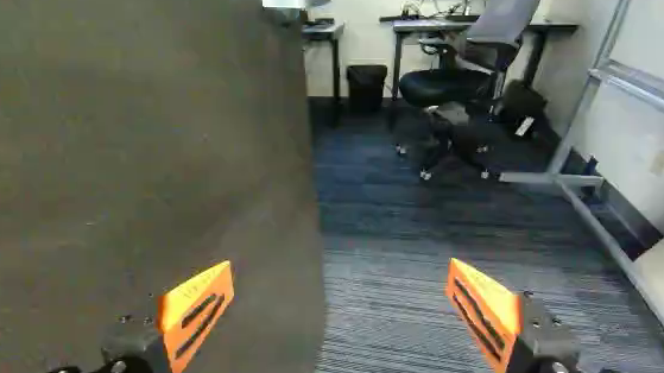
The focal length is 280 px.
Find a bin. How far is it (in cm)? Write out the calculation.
Position in the image: (367, 88)
Edges: (348, 89), (383, 89)
Span in pixels = 383 - 348 = 35 px
Actual span ≈ 31.8 cm
Distance from the camera = focal length * actual span / span in pixels = 280 * 31.8 / 35 = 254.4 cm
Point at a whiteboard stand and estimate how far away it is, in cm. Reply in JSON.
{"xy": [573, 182], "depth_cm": 156.6}
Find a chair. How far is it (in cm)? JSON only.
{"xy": [448, 88], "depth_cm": 151.2}
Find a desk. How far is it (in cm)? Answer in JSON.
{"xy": [429, 26], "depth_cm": 196.6}
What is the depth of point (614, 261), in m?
1.199
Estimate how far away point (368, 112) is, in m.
2.744
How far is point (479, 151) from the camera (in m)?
2.037
